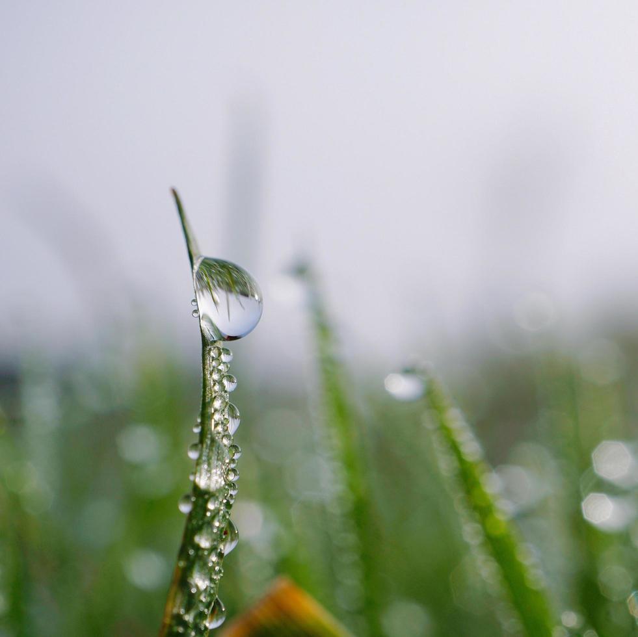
Tell me how far into the scene the water bead at pixel (x=225, y=299) sits, measured from the camera.
=> 4.7 centimeters
From the camera, how far is the green stem at pixel (x=346, y=467)?
=> 6.1 centimeters
Give me the depth of pixel (x=624, y=511).
=> 7.2 centimeters
